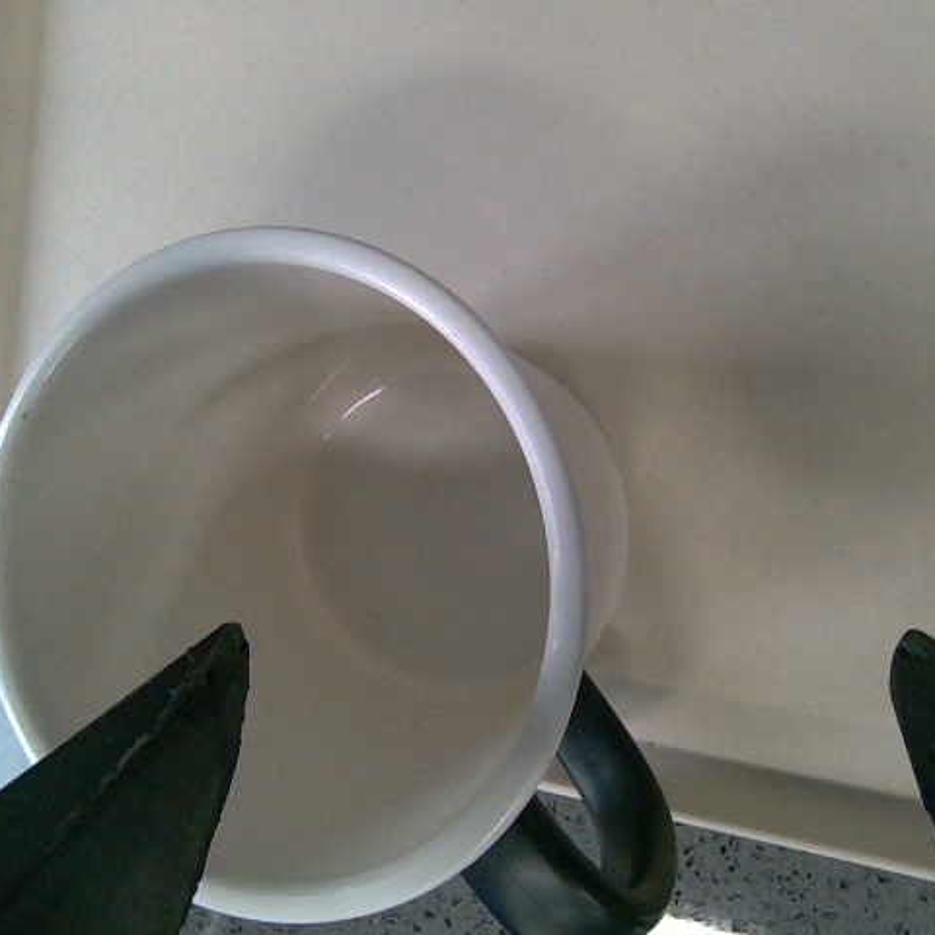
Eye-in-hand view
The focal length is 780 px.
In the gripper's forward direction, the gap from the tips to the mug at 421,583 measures 3 in.
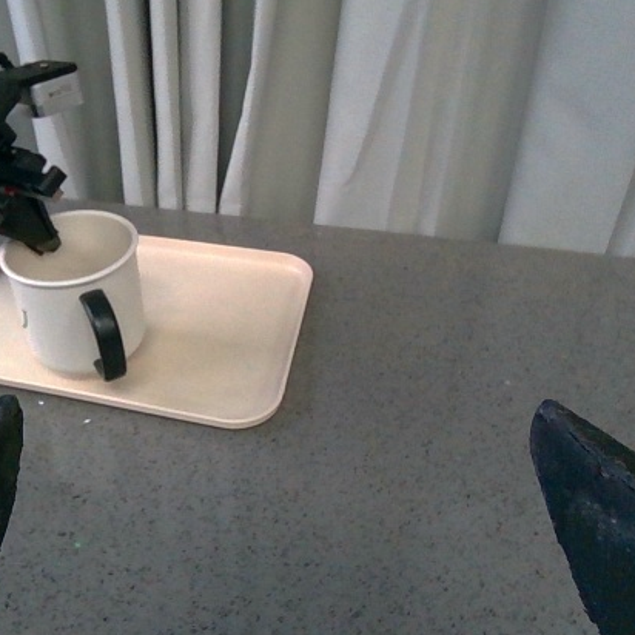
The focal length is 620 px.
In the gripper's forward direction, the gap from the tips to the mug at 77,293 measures 10 in.
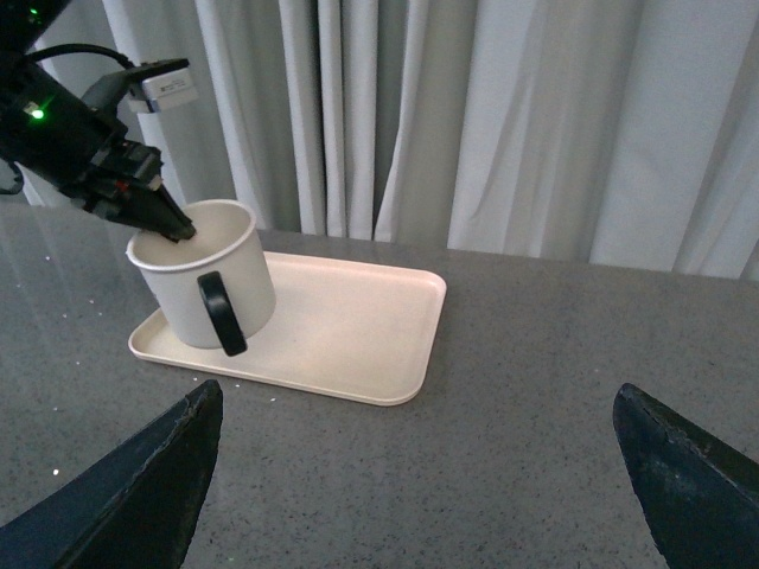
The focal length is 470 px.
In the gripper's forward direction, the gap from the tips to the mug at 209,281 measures 9 in.
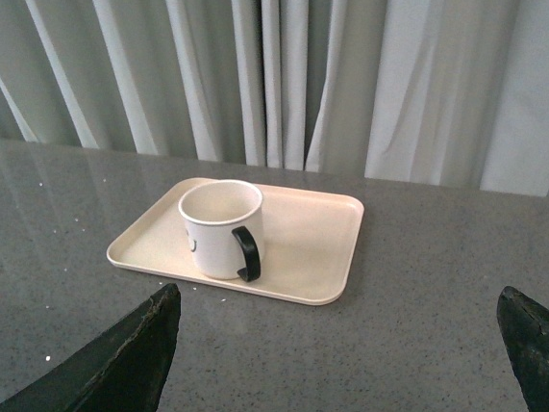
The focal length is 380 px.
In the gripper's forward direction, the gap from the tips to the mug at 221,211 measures 13 in.
